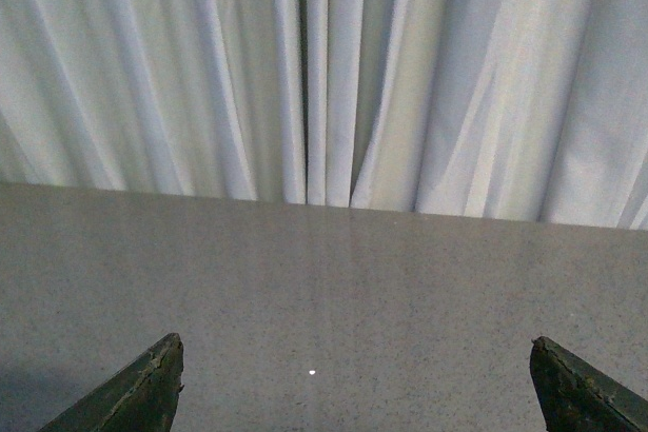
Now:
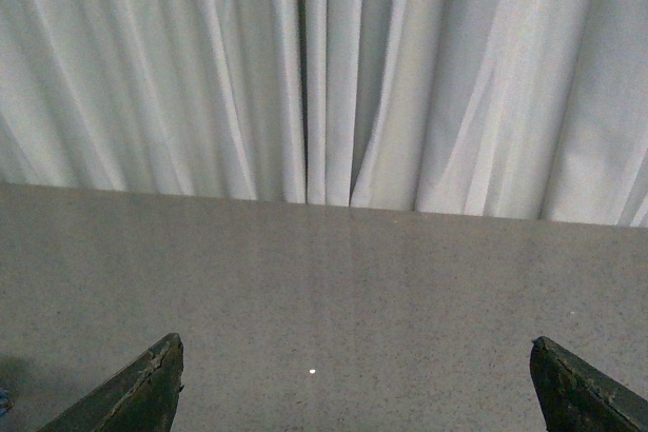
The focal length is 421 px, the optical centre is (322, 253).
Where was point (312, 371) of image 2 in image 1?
[312, 372]
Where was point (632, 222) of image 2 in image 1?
[632, 225]
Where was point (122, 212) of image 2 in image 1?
[122, 211]
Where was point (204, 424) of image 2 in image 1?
[204, 424]
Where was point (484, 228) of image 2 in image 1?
[483, 229]
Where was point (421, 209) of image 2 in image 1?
[421, 210]
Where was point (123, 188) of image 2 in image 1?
[123, 187]
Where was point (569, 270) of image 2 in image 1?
[568, 272]
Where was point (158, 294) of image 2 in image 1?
[158, 294]
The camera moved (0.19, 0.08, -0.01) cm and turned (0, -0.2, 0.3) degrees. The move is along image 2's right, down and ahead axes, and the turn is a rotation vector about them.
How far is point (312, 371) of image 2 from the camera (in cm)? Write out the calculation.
In image 1: (312, 372)
Lens distortion: small
Corrected for the turn = (312, 372) rotated by (0, 0.2, -0.3) degrees = (314, 372)
Disparity in x = 314 − 312 = 2 px, too small to triangulate
Estimated depth ≈ 39.7 cm
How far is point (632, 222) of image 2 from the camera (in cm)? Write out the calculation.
In image 1: (632, 225)
Lens distortion: small
Corrected for the turn = (632, 225) rotated by (0, 0.2, -0.3) degrees = (634, 223)
Disparity in x = 634 − 632 = 2 px, too small to triangulate
Estimated depth ≈ 58.2 cm
